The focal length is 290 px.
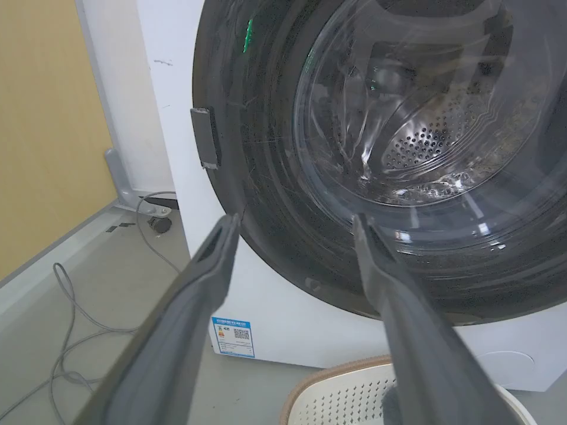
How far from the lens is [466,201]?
1.127 ft

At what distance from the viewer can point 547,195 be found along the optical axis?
0.293 meters

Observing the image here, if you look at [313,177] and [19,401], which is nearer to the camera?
[313,177]

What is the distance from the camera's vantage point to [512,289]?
31.7cm

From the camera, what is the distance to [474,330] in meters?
0.407

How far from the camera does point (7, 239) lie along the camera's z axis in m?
0.701

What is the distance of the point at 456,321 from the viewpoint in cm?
34.7

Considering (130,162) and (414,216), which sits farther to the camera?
(130,162)

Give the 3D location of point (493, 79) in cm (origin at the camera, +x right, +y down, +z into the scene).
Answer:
(22.0, -14.0, 28.1)

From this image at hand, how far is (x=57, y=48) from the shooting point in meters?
0.734

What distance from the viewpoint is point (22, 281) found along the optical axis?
0.755 metres

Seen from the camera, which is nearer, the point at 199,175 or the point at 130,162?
the point at 199,175

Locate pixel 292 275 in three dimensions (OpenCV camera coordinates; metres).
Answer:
(0.010, 0.080, 0.368)

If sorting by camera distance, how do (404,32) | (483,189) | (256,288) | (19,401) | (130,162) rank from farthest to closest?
(130,162)
(19,401)
(256,288)
(483,189)
(404,32)

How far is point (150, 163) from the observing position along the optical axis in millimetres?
994

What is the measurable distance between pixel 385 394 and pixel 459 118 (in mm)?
413

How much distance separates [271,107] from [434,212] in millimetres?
240

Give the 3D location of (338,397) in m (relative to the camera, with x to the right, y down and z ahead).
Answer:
(0.081, 0.275, 0.427)

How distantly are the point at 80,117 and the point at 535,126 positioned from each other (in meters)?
1.021

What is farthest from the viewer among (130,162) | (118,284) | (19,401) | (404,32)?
(130,162)

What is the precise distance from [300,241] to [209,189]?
127 millimetres

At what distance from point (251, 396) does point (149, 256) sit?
1.735ft

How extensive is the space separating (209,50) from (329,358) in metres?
0.493
